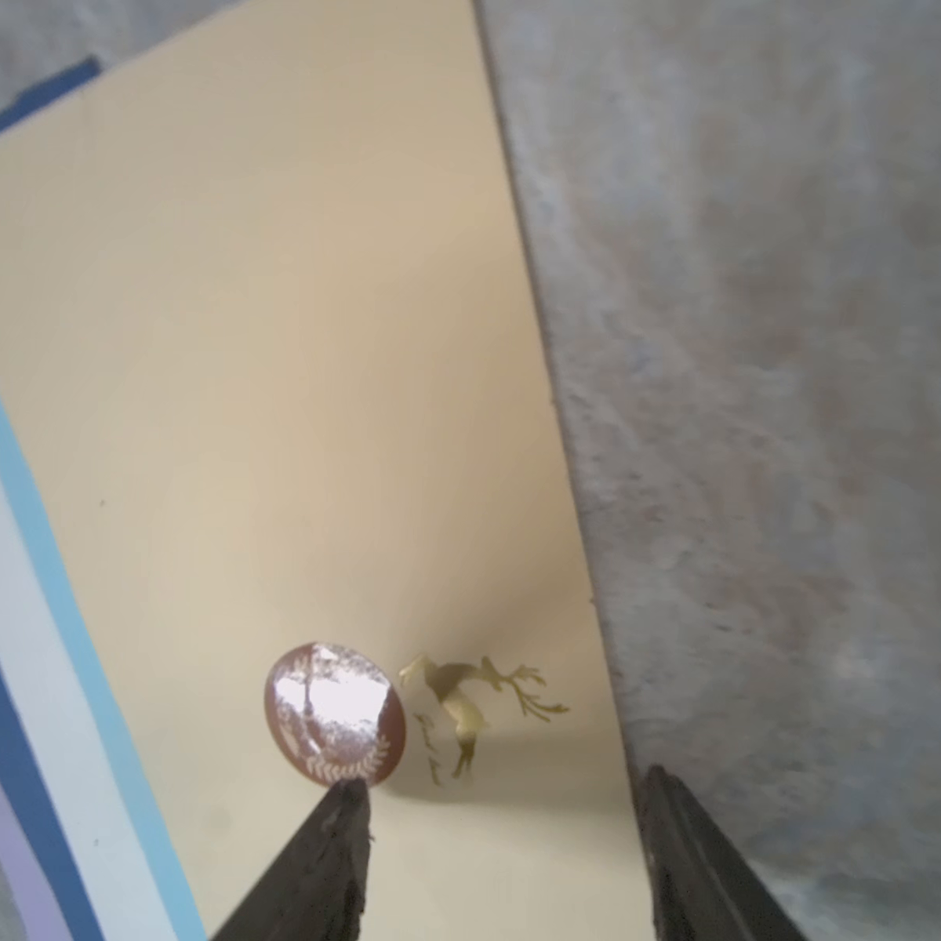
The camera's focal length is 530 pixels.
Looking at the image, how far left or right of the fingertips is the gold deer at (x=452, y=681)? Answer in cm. 1.0 cm left
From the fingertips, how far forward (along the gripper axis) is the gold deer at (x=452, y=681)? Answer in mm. approx. 15 mm
